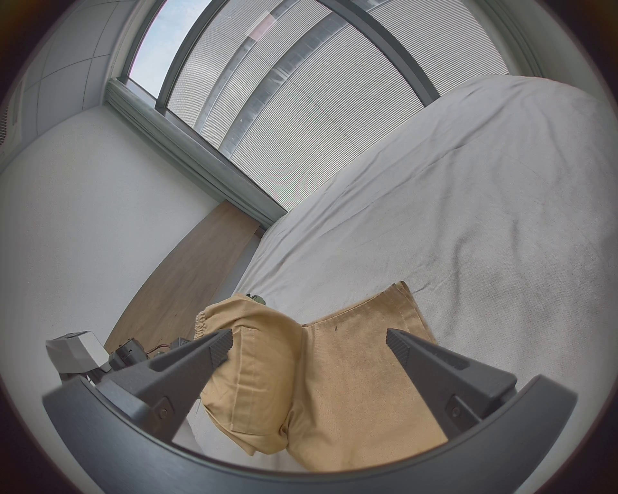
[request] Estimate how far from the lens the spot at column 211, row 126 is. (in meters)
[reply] 1.077
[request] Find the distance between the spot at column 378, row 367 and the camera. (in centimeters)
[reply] 18.4
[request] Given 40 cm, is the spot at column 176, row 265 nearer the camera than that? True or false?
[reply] false
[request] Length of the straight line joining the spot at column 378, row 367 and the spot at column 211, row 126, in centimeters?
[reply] 172.0
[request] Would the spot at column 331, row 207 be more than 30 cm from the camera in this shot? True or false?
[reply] true
